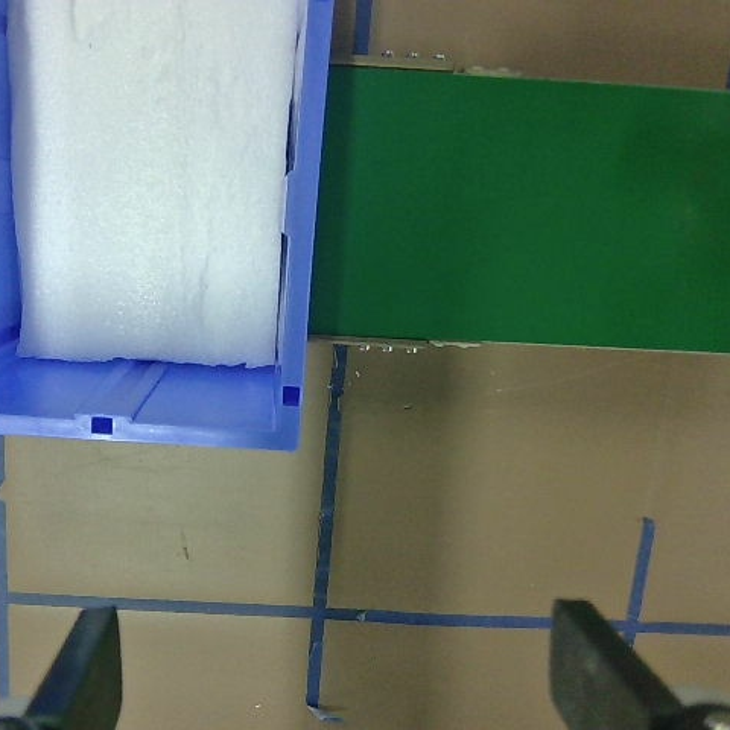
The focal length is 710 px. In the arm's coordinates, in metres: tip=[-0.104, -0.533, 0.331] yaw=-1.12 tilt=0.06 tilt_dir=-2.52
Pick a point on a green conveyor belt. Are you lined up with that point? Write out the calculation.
Green conveyor belt: pixel (495, 209)
Spot straight below the gripper: (297, 412)
Offset right in the image: about 0.116 m
Offset up in the image: about 0.100 m
Image right, in the arm's axes = (cos(yaw), sin(yaw)) = (cos(-1.12), sin(-1.12)) = (0.436, -0.900)
Image up, in the arm's axes = (-sin(yaw), cos(yaw)) = (0.900, 0.436)
Move = offset right * image right + offset up * image up = 0.116 * (0.436, -0.900) + 0.100 * (0.900, 0.436) = (0.141, -0.061) m
New position = tip + move = (-0.104, -0.533) + (0.141, -0.061) = (0.037, -0.594) m
Length of the move = sqrt(0.141^2 + (-0.061)^2) = 0.154 m
Lined up (within 0.02 m)? 0.154 >= 0.02, so no
